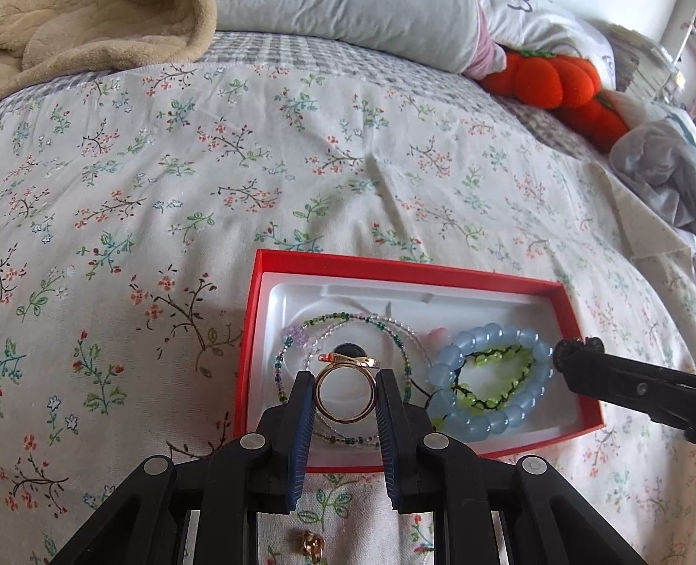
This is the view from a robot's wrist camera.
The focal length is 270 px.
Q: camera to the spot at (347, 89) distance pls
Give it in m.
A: 0.316 m
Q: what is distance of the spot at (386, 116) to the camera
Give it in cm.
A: 32.3 cm
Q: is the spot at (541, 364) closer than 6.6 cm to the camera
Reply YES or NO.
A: NO
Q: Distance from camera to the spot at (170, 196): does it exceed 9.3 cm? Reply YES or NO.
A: YES
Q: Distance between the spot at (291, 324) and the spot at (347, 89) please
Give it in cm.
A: 30.1 cm
